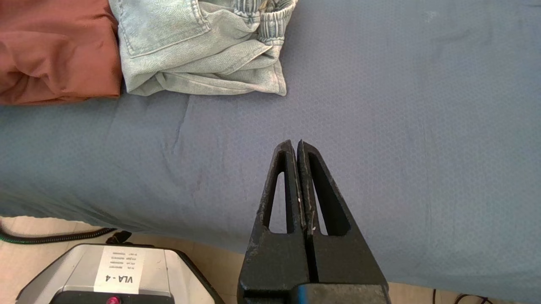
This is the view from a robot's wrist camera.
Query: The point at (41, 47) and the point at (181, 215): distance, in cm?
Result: Roughly 35.8 cm.
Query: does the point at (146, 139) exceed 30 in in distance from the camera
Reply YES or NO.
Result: NO.
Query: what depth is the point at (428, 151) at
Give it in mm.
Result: Roughly 493 mm.
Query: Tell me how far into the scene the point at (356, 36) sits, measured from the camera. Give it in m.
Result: Roughly 0.573 m.
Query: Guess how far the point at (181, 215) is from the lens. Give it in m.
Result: Roughly 0.483 m.
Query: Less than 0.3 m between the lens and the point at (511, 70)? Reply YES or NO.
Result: NO.
